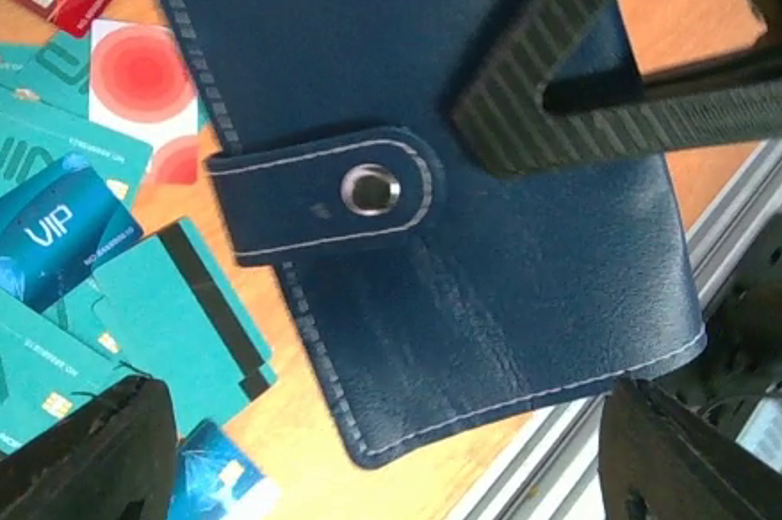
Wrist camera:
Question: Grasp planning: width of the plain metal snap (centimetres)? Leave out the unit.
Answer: 1.1

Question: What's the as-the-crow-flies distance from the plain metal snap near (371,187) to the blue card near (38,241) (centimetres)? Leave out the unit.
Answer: 25.7

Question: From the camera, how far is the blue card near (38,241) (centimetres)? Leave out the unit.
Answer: 32.7

